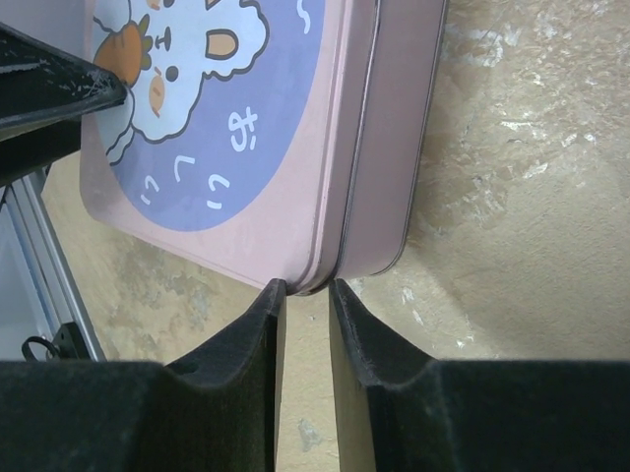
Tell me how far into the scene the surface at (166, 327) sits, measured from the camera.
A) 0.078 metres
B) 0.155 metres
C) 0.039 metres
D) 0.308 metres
D) 0.308 metres
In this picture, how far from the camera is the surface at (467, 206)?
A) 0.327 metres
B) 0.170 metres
B) 0.170 metres
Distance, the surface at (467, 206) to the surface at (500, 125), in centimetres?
3.2 centimetres.
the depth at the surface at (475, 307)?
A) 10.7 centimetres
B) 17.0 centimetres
B) 17.0 centimetres
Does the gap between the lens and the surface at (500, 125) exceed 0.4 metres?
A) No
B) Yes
A) No
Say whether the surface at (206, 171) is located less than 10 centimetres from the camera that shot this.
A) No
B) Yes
A) No
